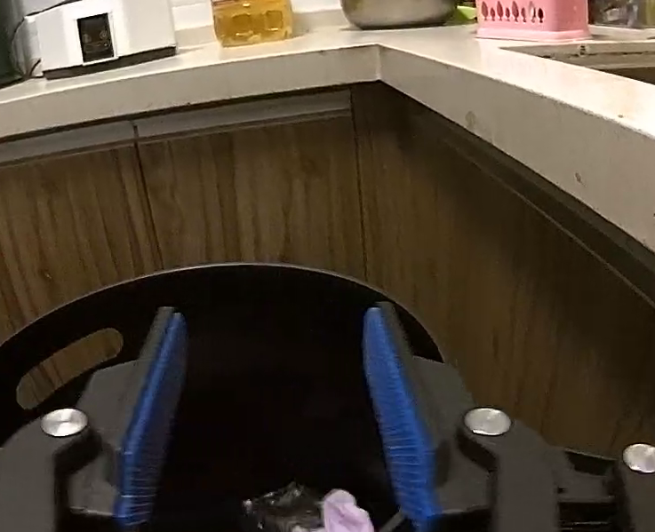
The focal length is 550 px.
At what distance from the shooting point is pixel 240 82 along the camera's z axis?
2.128 ft

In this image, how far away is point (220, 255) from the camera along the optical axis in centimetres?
77.0

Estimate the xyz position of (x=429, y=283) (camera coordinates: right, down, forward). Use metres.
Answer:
(0.134, 0.025, 0.704)

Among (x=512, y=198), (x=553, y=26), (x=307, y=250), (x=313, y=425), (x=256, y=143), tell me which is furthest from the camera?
(x=307, y=250)

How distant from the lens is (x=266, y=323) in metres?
0.32

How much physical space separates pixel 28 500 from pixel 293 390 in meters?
0.27

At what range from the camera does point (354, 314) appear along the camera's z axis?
0.944 ft

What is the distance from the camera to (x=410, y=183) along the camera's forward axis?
2.337ft

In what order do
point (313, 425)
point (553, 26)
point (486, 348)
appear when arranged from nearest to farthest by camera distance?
point (313, 425) → point (486, 348) → point (553, 26)

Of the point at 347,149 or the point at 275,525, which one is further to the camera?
the point at 347,149

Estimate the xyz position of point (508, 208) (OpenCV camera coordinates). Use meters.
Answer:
(0.146, -0.043, 0.415)

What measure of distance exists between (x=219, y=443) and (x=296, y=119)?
473 mm

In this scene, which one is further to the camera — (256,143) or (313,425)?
(256,143)

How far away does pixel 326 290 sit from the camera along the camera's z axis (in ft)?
0.97

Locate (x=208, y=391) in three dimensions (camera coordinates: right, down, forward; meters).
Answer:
(-0.075, 0.082, 0.338)

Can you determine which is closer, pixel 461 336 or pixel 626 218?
pixel 626 218

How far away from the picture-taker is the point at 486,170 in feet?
1.48

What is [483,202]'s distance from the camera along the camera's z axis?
468mm

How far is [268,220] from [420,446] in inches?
26.99

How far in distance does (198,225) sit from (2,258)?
1.053 ft

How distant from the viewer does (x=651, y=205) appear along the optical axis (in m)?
0.19

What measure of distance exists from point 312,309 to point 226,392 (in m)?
0.09

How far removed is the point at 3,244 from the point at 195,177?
0.33 m
